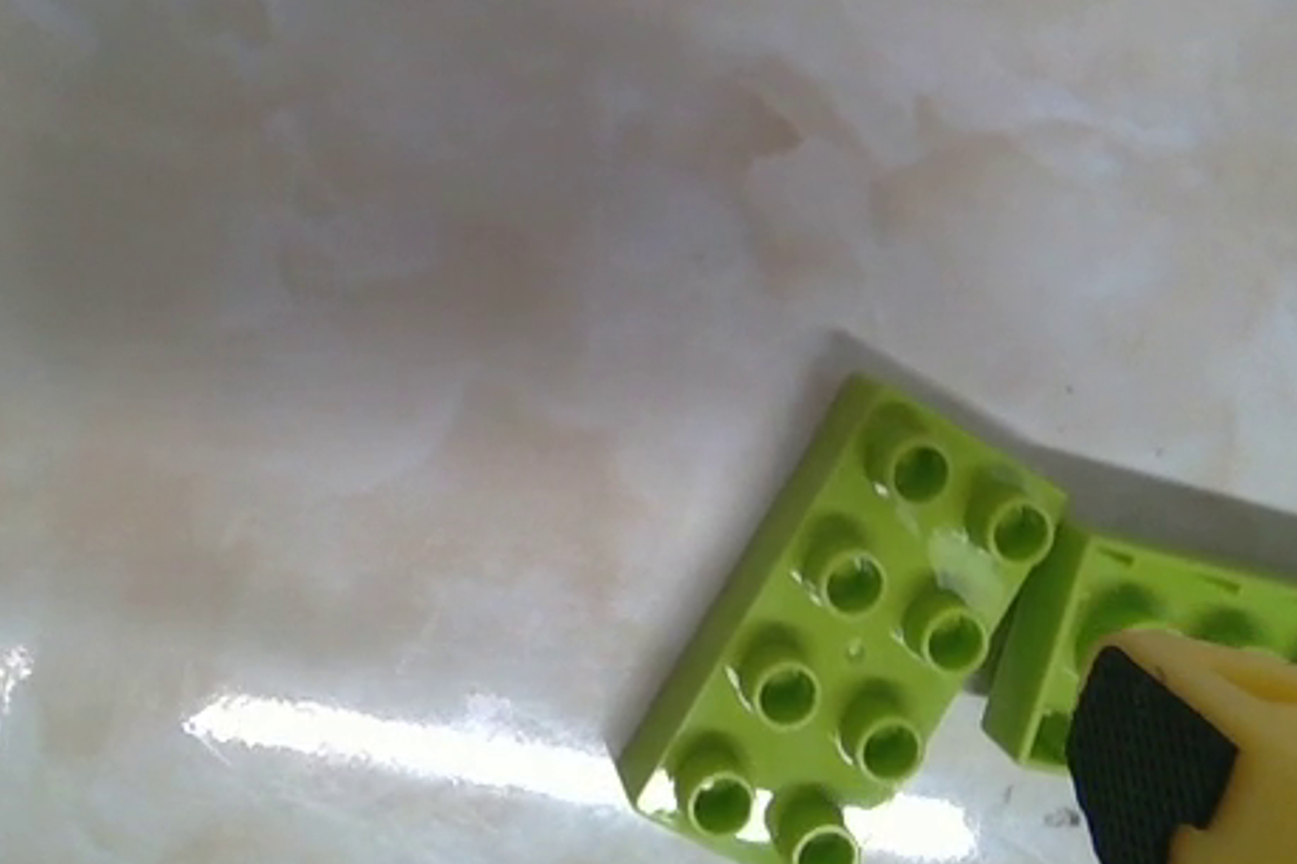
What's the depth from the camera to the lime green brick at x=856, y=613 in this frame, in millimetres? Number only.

137

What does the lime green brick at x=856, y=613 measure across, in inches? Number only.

1.3

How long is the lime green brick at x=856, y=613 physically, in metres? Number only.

0.061

